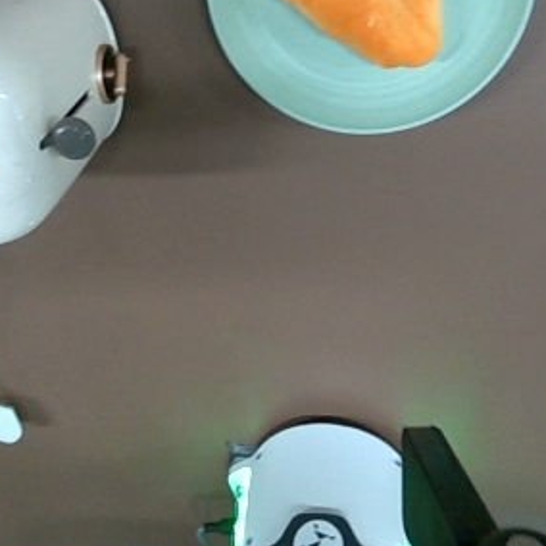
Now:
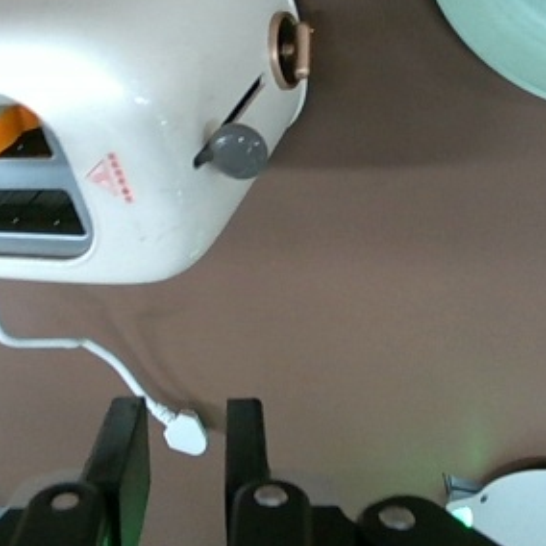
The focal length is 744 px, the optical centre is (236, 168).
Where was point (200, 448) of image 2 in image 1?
[16, 436]
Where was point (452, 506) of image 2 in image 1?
[234, 468]
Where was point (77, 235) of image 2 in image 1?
out of view
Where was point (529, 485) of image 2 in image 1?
[295, 439]
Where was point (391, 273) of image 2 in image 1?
[186, 263]
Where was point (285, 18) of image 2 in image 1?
[108, 49]
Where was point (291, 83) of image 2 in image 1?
[111, 99]
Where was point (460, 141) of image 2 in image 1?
[238, 152]
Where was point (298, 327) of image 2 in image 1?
[109, 315]
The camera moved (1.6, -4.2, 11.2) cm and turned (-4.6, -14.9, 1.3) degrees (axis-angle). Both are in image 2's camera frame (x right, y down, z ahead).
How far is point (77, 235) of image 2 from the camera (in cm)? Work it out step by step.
Match in image 1: out of view, so can't triangulate
Depth ≈ 33.7 cm
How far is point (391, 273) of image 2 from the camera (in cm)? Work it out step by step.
Match in image 1: (186, 263)
Lens distortion: small
Corrected for the turn = (186, 263) rotated by (4.6, 14.9, -1.3) degrees = (383, 202)
Disparity in y = 202 − 273 = -71 px
Pixels from centre = 202 − 168 = 34 px
Depth = (focal length × move down − pixels from centre × move ahead) / disparity = (744 × (-4.2) − 34 × 11.2) / (-71) = (-3124.8 − 380.8) / (-71) = -3505.6 / (-71) = 49.4 cm
